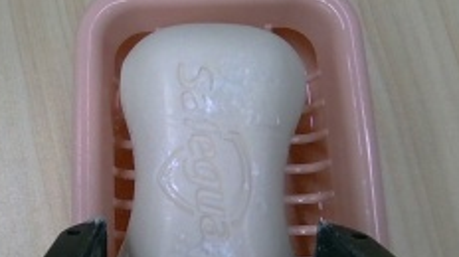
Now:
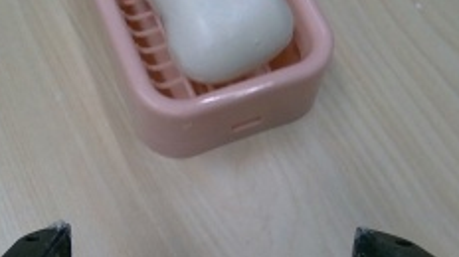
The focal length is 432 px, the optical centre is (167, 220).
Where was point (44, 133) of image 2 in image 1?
out of view
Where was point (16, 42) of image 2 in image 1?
[11, 161]
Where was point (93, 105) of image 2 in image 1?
out of view
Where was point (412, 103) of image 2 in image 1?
out of view
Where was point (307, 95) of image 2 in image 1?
out of view
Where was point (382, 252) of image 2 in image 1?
on the gripper
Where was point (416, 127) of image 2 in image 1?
out of view
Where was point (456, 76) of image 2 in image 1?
out of view
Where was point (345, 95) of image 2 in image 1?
out of view
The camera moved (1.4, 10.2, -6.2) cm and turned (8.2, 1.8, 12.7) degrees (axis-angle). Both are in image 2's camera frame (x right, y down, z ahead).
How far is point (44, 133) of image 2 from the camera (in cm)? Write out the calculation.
Match in image 1: out of view, so can't triangulate
Estimated depth ≈ 19.8 cm
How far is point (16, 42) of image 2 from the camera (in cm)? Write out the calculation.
Match in image 1: (11, 161)
Lens distortion: small
With the camera's turn undone = (11, 161) rotated by (-8.2, -1.8, -12.7) degrees = (-6, 260)
Shift in y = 260 - 42 = 218 px
Pixels from centre = 260 - 220 = 40 px
Depth = (focal length * move down - pixels from centre * move ahead) / shift = (432 * 10.2 - 40 * (-6.2)) / 218 = (4406.4 - (-248)) / 218 = 4654.4 / 218 = 21.4 cm
